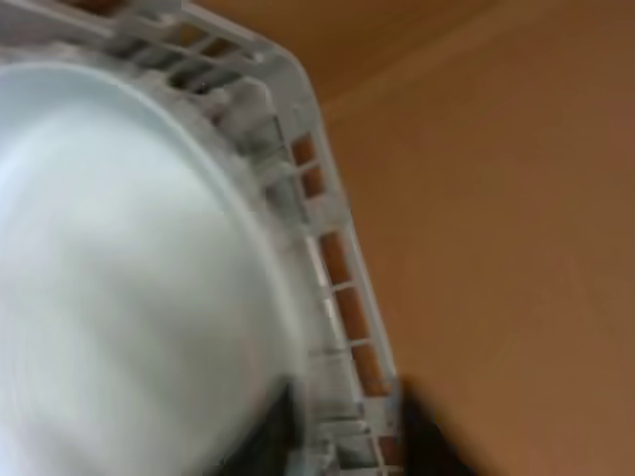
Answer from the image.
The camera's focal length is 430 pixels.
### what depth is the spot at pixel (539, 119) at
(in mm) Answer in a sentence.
The distance between the lens and the spot at pixel (539, 119) is 417 mm.

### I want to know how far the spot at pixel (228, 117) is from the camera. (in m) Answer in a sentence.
The estimated depth of the spot at pixel (228, 117) from the camera is 0.415 m.

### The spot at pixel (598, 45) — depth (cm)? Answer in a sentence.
Along the camera's viewing axis, the spot at pixel (598, 45) is 38.9 cm out.

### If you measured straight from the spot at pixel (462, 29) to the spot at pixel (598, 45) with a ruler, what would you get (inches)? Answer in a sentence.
The segment joining the spot at pixel (462, 29) and the spot at pixel (598, 45) has a length of 5.2 in.

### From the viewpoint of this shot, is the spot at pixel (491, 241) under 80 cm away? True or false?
True.

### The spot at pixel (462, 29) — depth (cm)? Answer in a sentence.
The distance between the lens and the spot at pixel (462, 29) is 43.9 cm.

